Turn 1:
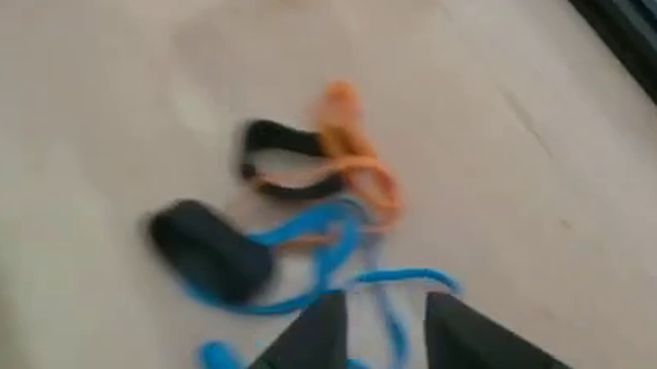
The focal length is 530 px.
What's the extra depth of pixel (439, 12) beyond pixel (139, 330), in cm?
7 centimetres
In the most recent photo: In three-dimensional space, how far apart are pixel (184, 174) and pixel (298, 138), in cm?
5 centimetres
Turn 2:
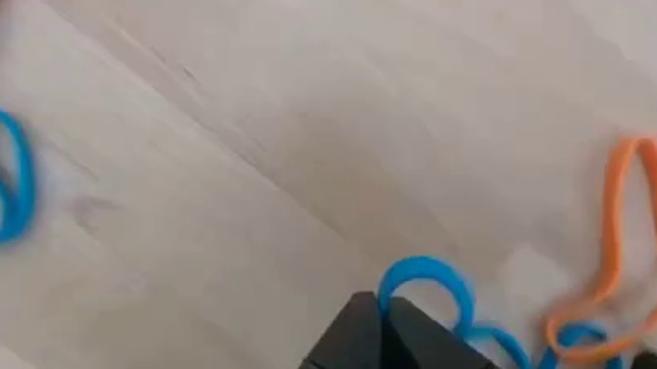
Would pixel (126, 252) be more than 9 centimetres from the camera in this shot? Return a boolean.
true
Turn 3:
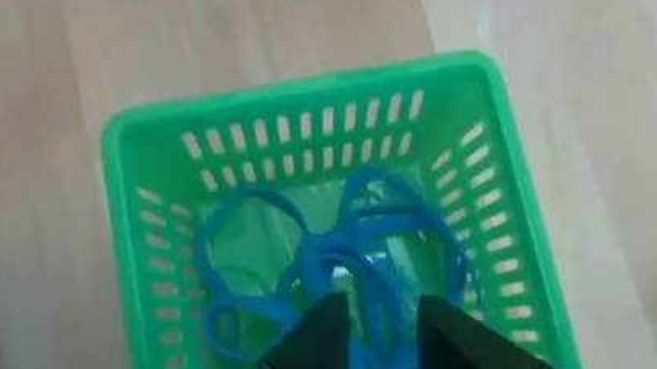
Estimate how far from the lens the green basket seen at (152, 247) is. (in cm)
15 centimetres
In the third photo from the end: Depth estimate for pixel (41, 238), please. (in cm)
22 centimetres
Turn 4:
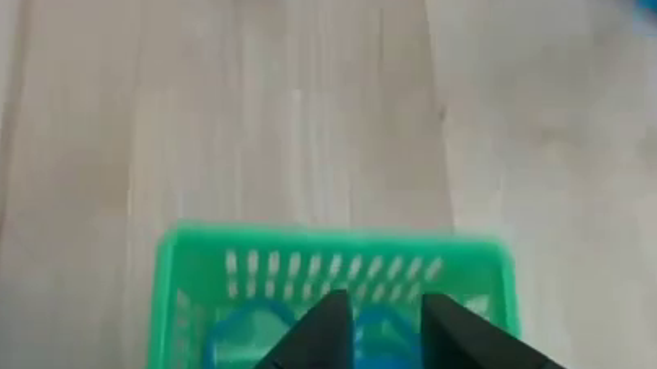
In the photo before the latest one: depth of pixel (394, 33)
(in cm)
22 centimetres
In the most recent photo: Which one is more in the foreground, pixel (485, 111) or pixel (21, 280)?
pixel (21, 280)
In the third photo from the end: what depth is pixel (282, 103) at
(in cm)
16 centimetres
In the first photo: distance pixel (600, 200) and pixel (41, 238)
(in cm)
24 centimetres
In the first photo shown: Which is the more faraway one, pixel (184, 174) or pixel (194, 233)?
pixel (184, 174)
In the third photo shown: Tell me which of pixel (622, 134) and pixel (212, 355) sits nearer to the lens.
pixel (212, 355)
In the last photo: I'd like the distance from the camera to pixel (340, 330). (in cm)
8 centimetres
